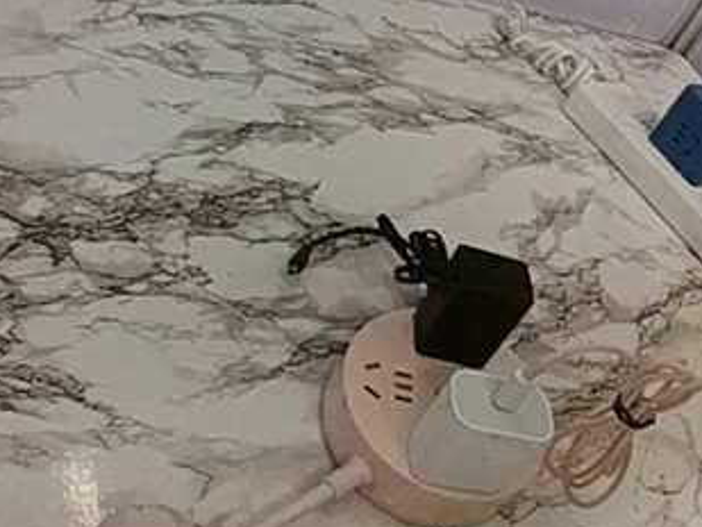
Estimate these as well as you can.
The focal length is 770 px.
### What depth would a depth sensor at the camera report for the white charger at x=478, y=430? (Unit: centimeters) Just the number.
27.0

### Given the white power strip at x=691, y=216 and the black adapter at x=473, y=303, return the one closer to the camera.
black adapter

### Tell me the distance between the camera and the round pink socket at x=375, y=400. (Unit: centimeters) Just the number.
31.6

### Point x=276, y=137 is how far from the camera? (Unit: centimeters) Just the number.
45.9

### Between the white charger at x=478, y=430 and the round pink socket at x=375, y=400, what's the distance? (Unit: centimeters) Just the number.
5.7

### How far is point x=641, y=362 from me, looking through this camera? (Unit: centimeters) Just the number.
43.9

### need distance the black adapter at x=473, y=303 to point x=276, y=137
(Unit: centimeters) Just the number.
19.4

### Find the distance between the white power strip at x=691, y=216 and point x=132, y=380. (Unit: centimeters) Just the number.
42.9

